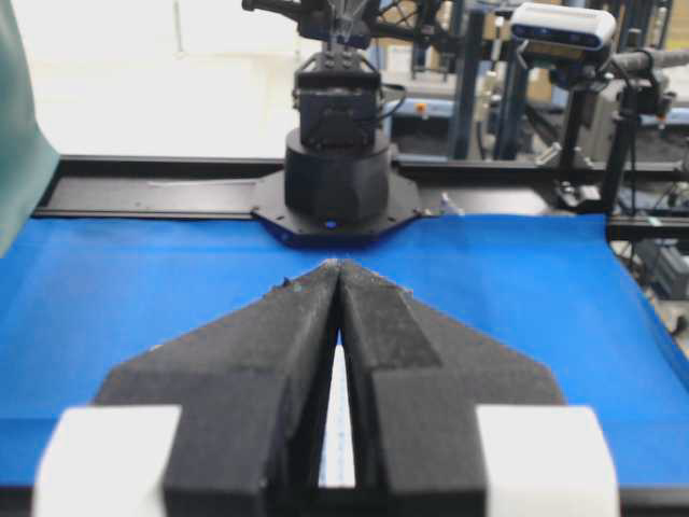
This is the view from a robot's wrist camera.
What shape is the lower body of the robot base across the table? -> It is a round cylinder.
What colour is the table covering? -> The table covering is bright blue.
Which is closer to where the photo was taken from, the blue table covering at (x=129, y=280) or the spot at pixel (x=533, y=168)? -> The blue table covering at (x=129, y=280).
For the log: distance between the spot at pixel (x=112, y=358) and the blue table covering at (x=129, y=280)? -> 132 mm.
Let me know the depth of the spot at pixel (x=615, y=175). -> 856 mm.
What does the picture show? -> A dark two-fingered gripper reaches over a blue-covered table, with a black robot arm base mounted at the far edge and metal frames and equipment behind it.
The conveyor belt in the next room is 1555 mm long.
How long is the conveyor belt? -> The conveyor belt is 1555 mm long.
